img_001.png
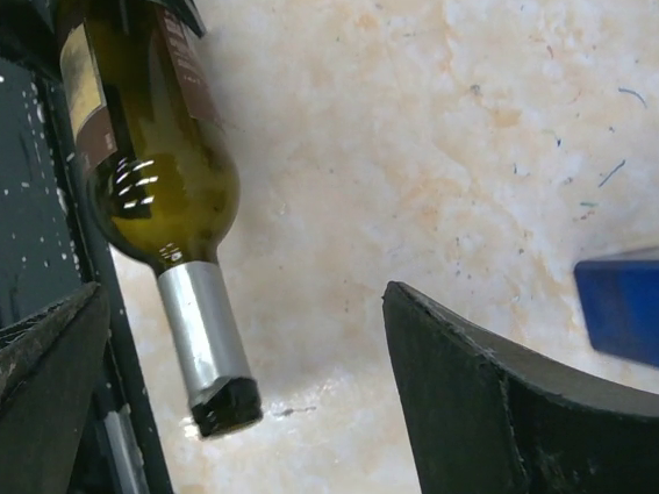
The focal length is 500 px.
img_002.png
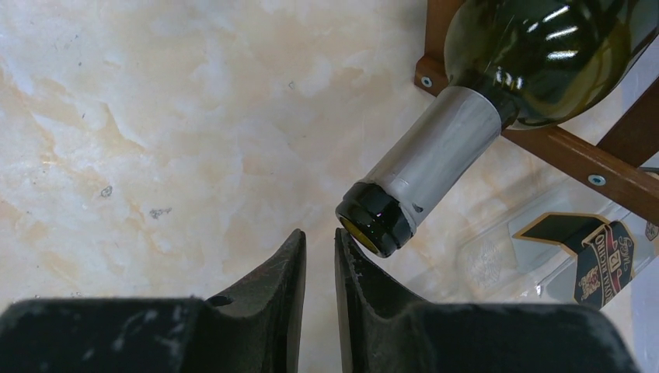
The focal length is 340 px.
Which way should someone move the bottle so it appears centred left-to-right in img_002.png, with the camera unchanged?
left
